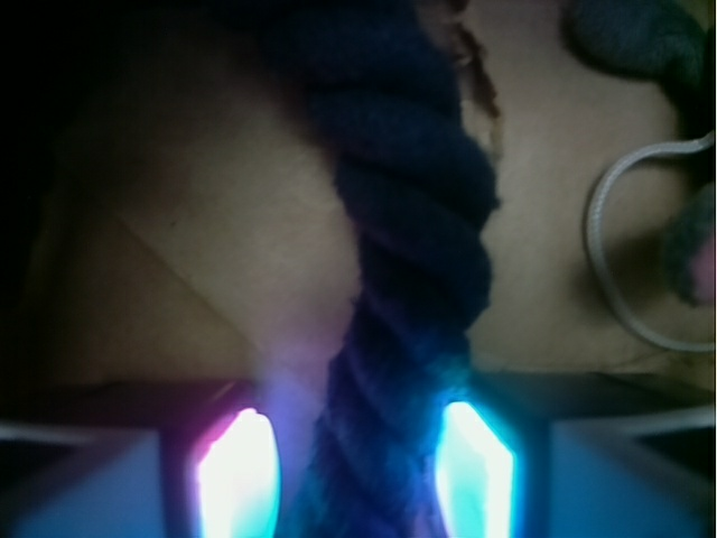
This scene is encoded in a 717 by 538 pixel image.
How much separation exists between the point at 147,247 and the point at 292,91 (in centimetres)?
3.4

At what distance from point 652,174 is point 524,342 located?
3.6 centimetres

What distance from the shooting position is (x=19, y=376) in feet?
0.197

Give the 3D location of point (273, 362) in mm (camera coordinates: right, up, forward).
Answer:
(-10, -14, 58)

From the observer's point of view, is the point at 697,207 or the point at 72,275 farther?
the point at 72,275

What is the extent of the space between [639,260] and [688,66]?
0.032 metres

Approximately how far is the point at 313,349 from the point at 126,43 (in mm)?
59

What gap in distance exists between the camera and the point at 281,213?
0.057 m

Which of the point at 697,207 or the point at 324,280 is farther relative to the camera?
the point at 324,280

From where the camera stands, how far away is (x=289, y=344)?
0.058 meters

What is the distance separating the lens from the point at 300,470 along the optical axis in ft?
0.210

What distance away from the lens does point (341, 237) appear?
0.057 m

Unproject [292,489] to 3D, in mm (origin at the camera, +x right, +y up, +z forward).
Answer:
(-9, -39, 65)

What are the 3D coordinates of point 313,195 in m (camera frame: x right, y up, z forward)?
(-0.004, 0.012, 0.057)

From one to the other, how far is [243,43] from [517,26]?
0.146 ft

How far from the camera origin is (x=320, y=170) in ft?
0.187

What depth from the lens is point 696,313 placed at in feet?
0.189

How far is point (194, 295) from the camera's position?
0.058 meters

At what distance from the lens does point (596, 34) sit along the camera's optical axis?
0.175 feet

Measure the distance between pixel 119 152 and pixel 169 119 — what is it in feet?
0.033
